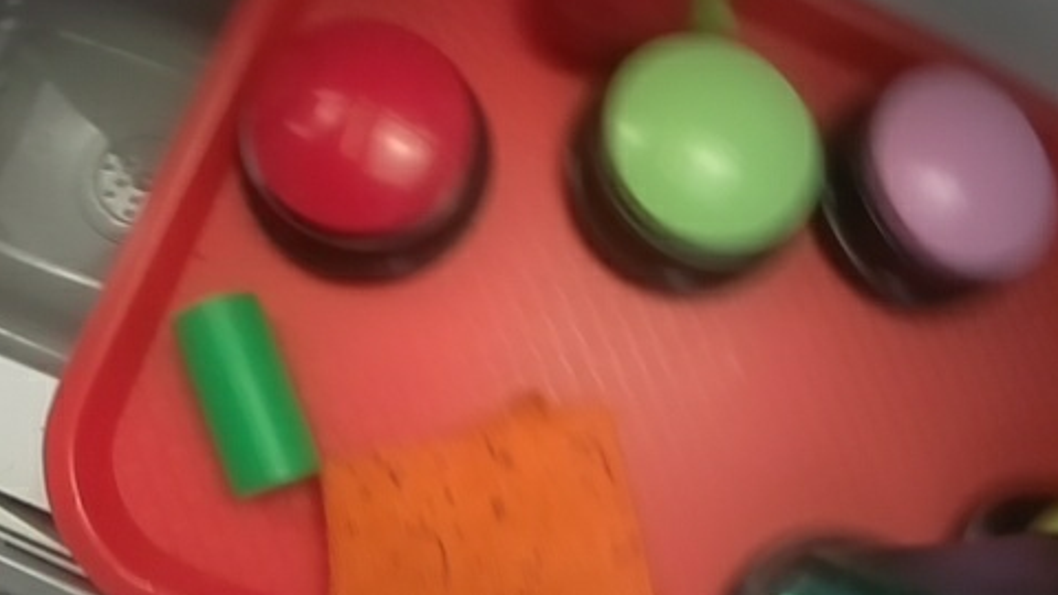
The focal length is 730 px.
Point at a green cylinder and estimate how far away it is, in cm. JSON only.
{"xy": [241, 382], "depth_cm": 22.0}
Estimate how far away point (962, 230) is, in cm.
24.2
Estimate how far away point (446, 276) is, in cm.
25.4
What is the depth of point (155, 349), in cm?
24.5
